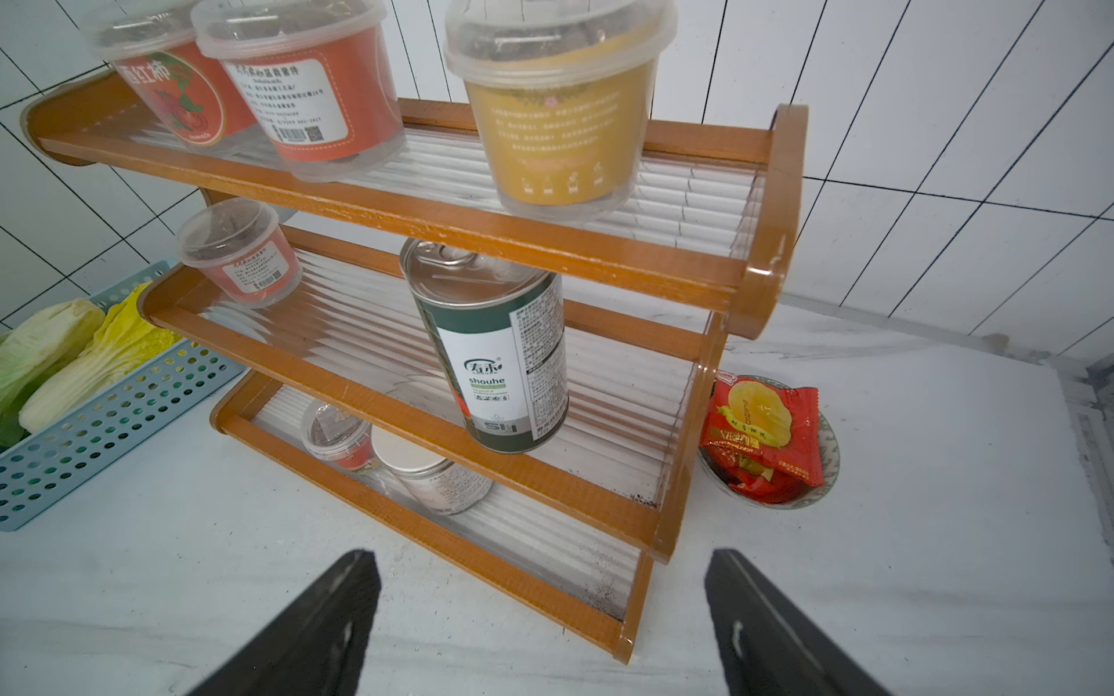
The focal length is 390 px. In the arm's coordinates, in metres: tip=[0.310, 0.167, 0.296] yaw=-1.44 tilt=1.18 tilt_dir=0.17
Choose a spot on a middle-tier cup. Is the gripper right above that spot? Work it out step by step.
Middle-tier cup: pixel (238, 253)
Going straight down, the gripper lands at: (574, 669)
Offset right in the picture ≈ -0.266 m
Offset up in the picture ≈ 0.243 m
Picture right, in the arm's axes = (cos(yaw), sin(yaw)) = (cos(-1.44), sin(-1.44)) = (0.130, -0.991)
Picture up, in the arm's axes = (-sin(yaw), cos(yaw)) = (0.991, 0.130)
Move = offset right * picture right + offset up * picture up = -0.266 * (0.130, -0.991) + 0.243 * (0.991, 0.130) = (0.206, 0.295) m
Goal = tip + move = (0.310, 0.167) + (0.206, 0.295) = (0.516, 0.462) m
Length of the move = sqrt(0.206^2 + 0.295^2) = 0.360 m
Lined up (within 0.02 m)? 0.360 >= 0.02, so no
